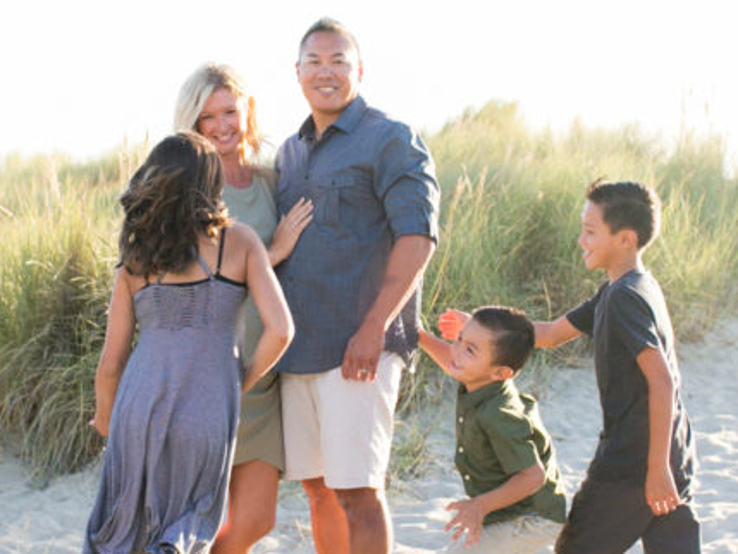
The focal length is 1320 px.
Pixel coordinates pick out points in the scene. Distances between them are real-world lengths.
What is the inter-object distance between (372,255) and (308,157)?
0.39 m

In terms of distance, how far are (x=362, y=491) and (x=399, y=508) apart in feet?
7.82

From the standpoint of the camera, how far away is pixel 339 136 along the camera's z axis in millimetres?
4205

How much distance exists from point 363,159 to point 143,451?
1147 mm

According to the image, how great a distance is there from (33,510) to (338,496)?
95.6 inches

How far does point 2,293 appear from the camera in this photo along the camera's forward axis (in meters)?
6.92

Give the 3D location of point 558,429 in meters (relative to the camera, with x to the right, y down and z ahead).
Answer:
(1.15, 0.93, 8.02)

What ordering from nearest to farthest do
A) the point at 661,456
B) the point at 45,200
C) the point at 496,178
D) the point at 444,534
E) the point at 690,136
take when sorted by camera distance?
1. the point at 661,456
2. the point at 444,534
3. the point at 45,200
4. the point at 496,178
5. the point at 690,136

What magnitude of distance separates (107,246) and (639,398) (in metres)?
3.80

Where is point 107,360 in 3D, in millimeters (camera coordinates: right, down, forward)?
(-759, 242, 3843)

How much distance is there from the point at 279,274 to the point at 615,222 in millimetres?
1075

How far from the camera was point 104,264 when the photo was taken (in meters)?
6.90

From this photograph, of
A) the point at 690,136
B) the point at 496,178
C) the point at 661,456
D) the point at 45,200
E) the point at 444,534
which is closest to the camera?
the point at 661,456

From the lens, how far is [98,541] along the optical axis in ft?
12.3

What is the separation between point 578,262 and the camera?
9333 mm

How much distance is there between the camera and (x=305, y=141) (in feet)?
14.3

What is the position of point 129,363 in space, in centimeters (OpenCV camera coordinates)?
(-69, 25, 381)

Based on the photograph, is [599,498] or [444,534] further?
[444,534]

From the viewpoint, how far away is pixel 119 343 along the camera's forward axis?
3.84 m

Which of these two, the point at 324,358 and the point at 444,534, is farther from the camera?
the point at 444,534

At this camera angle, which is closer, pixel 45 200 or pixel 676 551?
pixel 676 551

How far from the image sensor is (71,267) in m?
6.96

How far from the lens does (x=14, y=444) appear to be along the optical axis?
22.6ft
